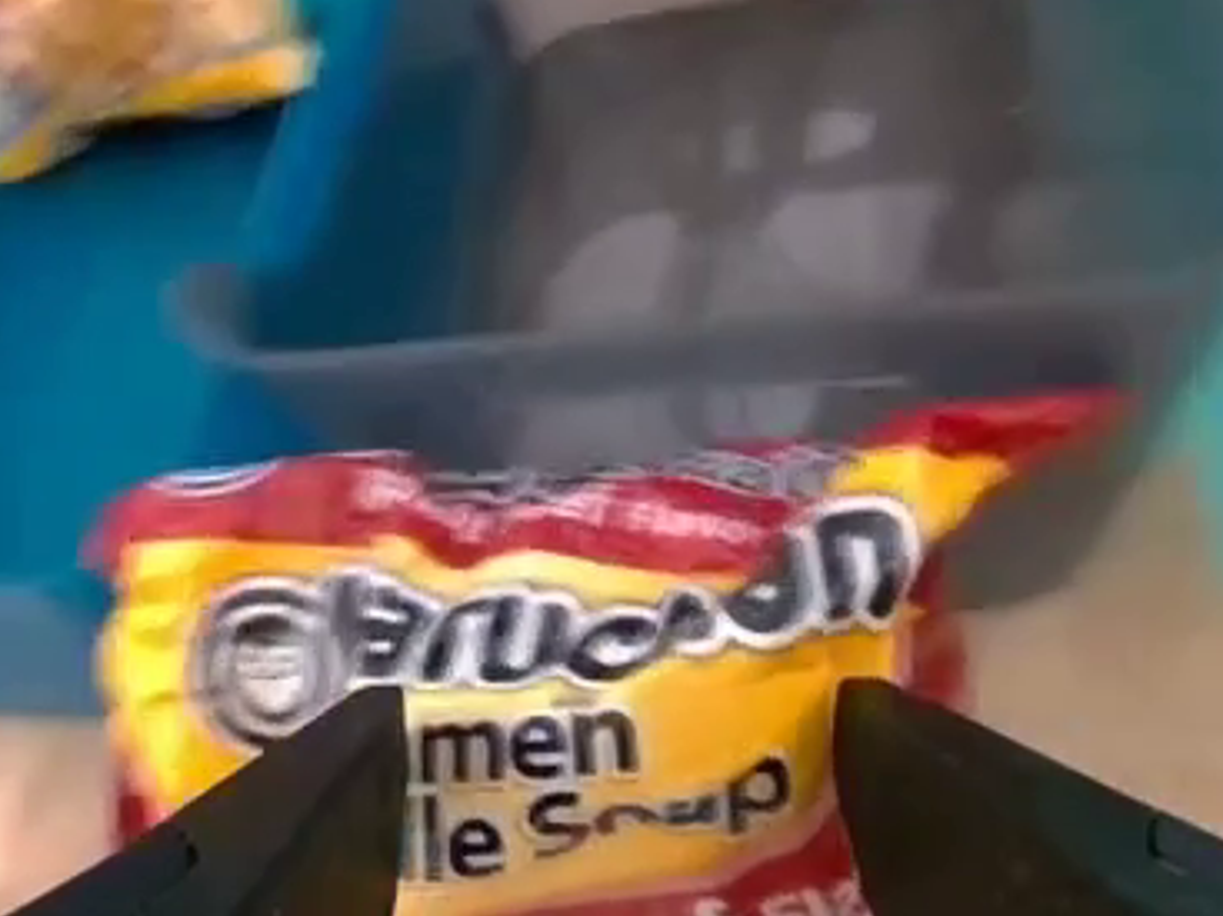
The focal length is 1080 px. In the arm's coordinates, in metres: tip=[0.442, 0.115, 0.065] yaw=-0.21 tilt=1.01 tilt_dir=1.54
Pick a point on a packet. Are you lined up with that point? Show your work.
Packet: pixel (121, 14)
Spot straight below the gripper: (611, 715)
Error right in the picture ≈ -0.126 m
Error up in the picture ≈ 0.236 m
Picture right, in the arm's axes = (cos(yaw), sin(yaw)) = (cos(-0.21), sin(-0.21)) = (0.978, -0.208)
Picture up, in the arm's axes = (-sin(yaw), cos(yaw)) = (0.208, 0.978)
Move = error right × picture right + error up × picture up = -0.126 × (0.978, -0.208) + 0.236 × (0.208, 0.978) = (-0.074, 0.257) m
Goal = tip + move = (0.442, 0.115) + (-0.074, 0.257) = (0.368, 0.372) m
Length of the move = √((-0.074)² + 0.257²) = 0.267 m
Lined up (within 0.02 m)? 0.267 ≥ 0.02, so no
